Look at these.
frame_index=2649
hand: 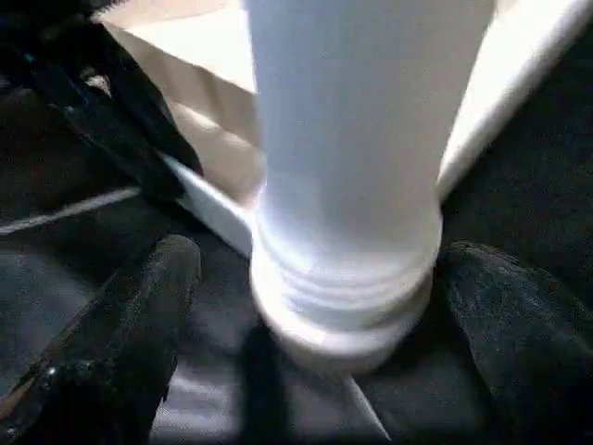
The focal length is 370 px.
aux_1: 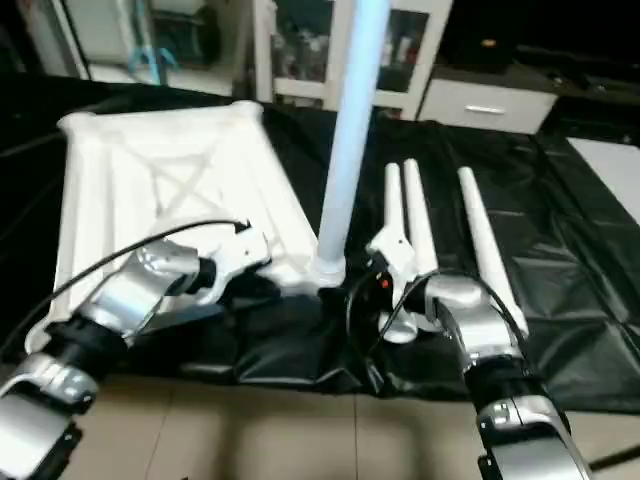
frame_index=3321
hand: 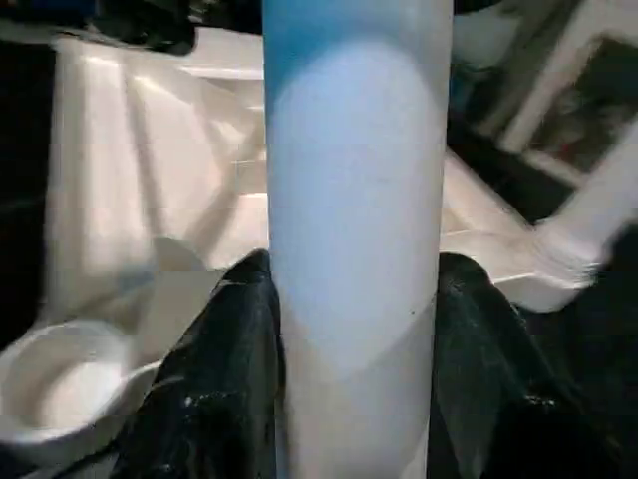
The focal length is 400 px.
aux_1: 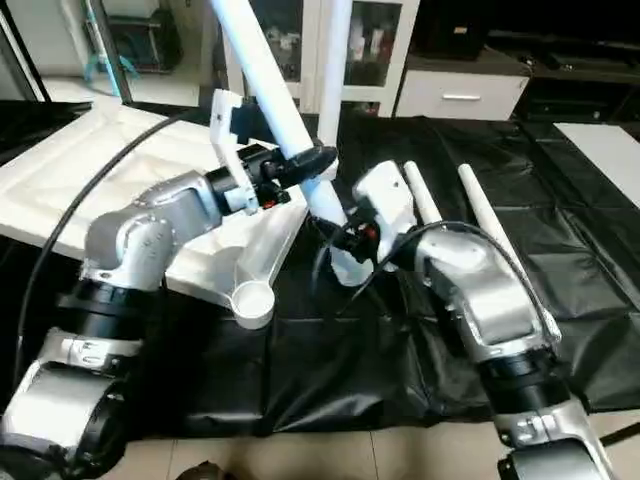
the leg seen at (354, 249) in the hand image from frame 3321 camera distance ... 81 millimetres
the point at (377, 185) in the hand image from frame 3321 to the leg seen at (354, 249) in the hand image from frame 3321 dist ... 14 millimetres
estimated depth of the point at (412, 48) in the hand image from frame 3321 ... 76 millimetres
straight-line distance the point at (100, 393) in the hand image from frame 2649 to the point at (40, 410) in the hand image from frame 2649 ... 8 millimetres
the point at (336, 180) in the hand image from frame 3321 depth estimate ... 79 millimetres
